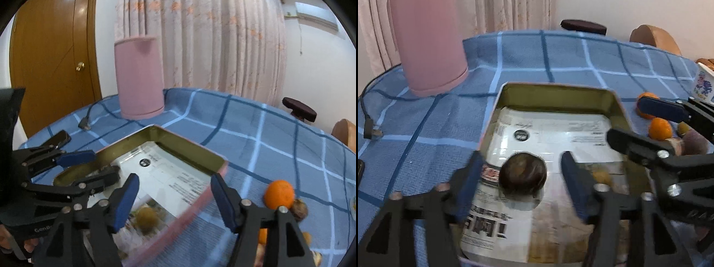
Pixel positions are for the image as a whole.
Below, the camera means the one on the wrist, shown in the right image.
For my depth test, please say which of the counter at (524,54) and the pink kettle at (427,35) is the farther object. Tell me briefly.
Answer:
I think the counter.
Find the true width of the dark brown round fruit at (523,173). Tell me briefly.
Answer:
Around 4 cm, I'd say.
